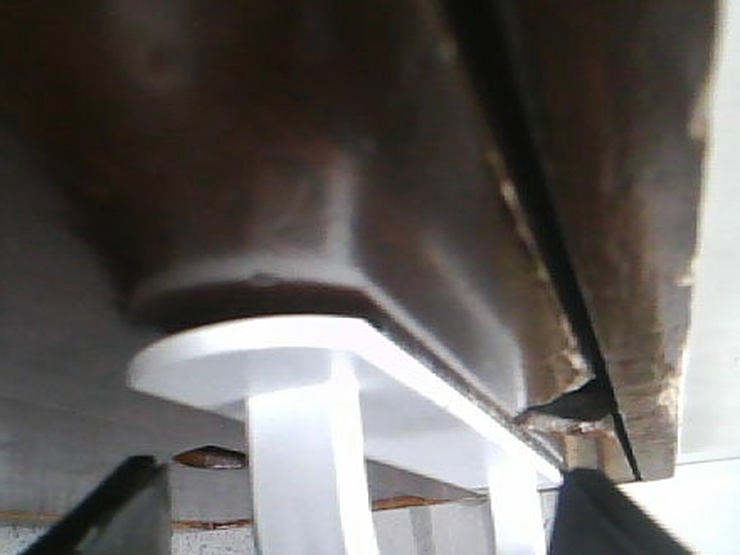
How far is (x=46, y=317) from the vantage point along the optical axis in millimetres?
87

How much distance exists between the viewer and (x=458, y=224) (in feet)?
0.244

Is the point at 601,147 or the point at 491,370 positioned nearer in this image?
the point at 601,147

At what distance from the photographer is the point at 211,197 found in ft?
0.214

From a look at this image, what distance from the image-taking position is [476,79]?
0.055 meters

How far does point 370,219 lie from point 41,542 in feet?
0.165

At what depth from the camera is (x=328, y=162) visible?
0.062 metres

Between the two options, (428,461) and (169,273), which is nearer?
(169,273)

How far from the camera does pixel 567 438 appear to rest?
204 mm

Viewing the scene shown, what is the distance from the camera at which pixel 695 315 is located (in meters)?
0.139

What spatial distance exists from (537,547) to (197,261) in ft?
0.562

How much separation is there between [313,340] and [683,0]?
0.052 meters

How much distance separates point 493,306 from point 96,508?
51mm

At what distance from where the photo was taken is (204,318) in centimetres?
9.2

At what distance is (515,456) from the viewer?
0.637ft

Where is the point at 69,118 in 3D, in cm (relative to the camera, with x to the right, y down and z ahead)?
(-1.9, -1.0, 5.4)

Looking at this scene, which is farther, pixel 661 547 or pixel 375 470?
pixel 375 470

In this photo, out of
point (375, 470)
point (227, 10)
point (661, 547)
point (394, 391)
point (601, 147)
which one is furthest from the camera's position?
point (375, 470)

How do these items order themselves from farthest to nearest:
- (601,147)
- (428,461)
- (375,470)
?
(375,470), (428,461), (601,147)

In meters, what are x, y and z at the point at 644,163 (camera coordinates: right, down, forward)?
(0.023, -0.009, 0.070)

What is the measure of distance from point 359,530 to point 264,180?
5.8 centimetres

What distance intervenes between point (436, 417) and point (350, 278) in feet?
0.181

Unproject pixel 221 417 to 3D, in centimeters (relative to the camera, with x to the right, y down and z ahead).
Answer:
(-2.6, 2.5, 14.7)
